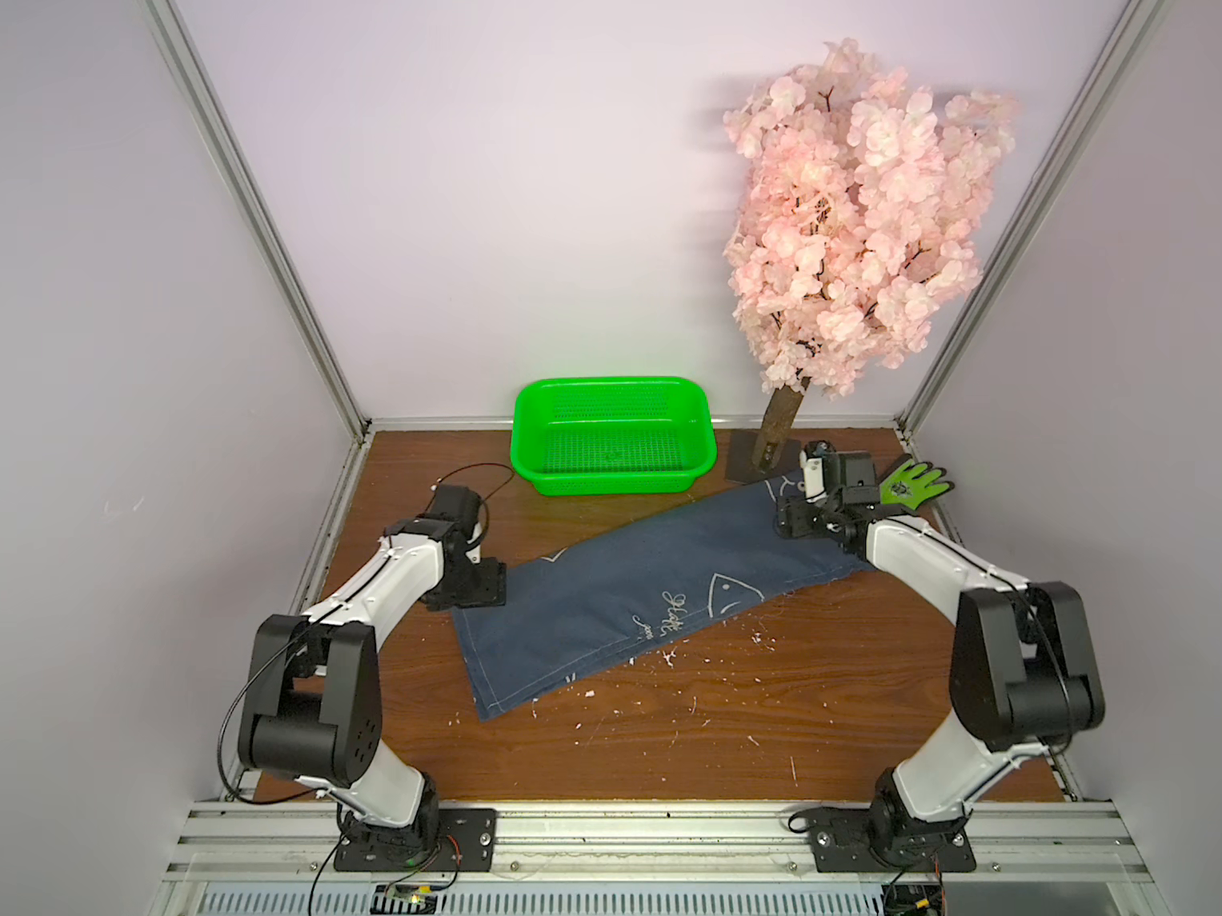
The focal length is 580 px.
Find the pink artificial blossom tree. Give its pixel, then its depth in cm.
(863, 202), 68.4 cm
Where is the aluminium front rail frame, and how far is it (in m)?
(582, 842), 0.761 m
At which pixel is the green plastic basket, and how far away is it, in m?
(580, 435), 1.211 m
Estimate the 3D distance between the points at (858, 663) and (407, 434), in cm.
95.8
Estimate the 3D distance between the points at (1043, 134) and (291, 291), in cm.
118.8
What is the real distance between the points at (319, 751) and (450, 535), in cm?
27.0
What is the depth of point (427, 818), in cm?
66.5
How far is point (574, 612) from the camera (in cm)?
94.9
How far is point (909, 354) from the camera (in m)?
0.769
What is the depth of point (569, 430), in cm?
120.8
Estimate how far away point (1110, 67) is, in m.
0.740
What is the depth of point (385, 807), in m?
0.590
